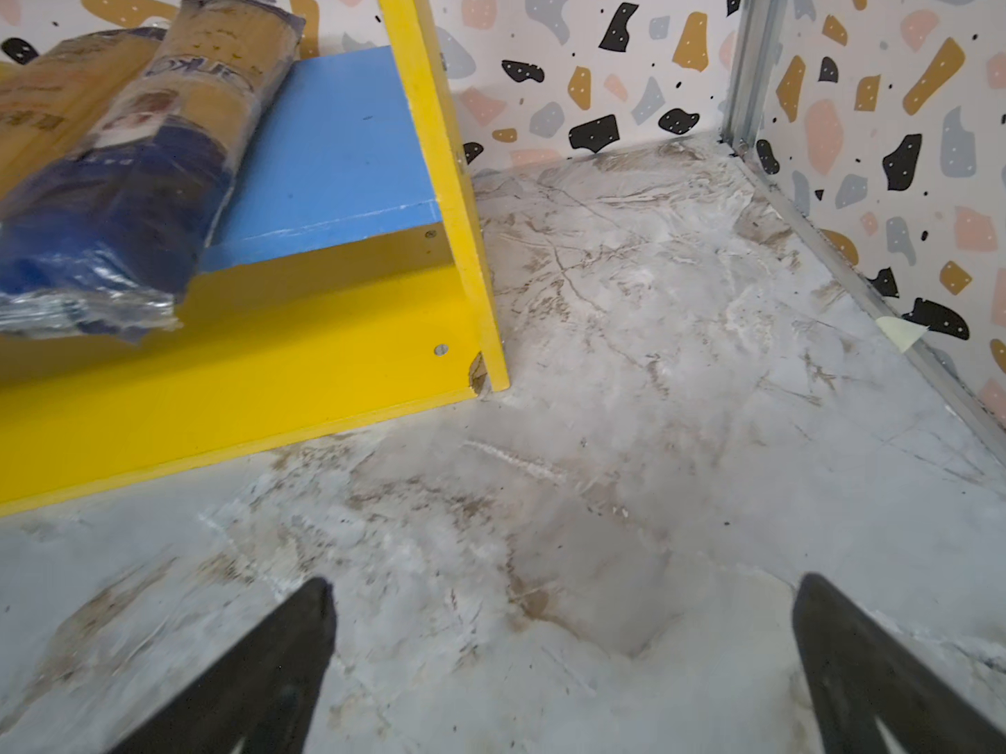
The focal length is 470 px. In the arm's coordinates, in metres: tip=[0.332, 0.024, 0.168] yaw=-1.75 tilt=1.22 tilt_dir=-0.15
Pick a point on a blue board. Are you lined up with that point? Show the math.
Blue board: pixel (332, 179)
Where the gripper would land if lowered straight down: (590, 707)
Gap right in the picture ≈ -0.110 m
Gap up in the picture ≈ 0.179 m
Picture right, in the arm's axes = (cos(yaw), sin(yaw)) = (cos(-1.75), sin(-1.75)) = (-0.178, -0.984)
Picture up, in the arm's axes = (-sin(yaw), cos(yaw)) = (0.984, -0.178)
Move = gap right × picture right + gap up × picture up = -0.110 × (-0.178, -0.984) + 0.179 × (0.984, -0.178) = (0.196, 0.076) m
Goal = tip + move = (0.332, 0.024) + (0.196, 0.076) = (0.528, 0.100) m
Length of the move = √(0.196² + 0.076²) = 0.210 m
Lined up (within 0.02 m)? 0.210 ≥ 0.02, so no
